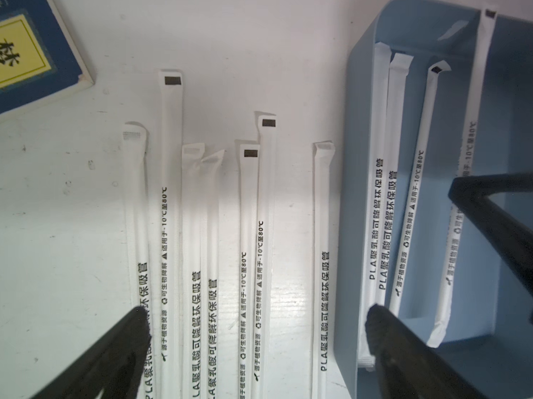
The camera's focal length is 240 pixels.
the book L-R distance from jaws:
14 cm to the left
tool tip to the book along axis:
8 cm
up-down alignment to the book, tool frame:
8 cm up
